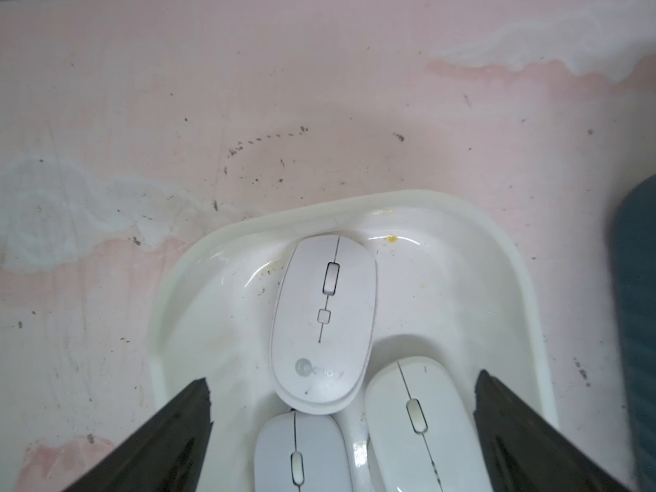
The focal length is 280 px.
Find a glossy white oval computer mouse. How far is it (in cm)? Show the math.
Position in the image: (298, 451)
Endpoints: (254, 451), (345, 451)
Span in the image = 345 − 254 = 91 px
Real span ≈ 5.4 cm
Distance = focal length × real span / span in the image = 280 × 5.4 / 91 = 16.6 cm
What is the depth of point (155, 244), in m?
0.183
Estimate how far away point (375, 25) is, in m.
0.180
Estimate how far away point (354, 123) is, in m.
0.180
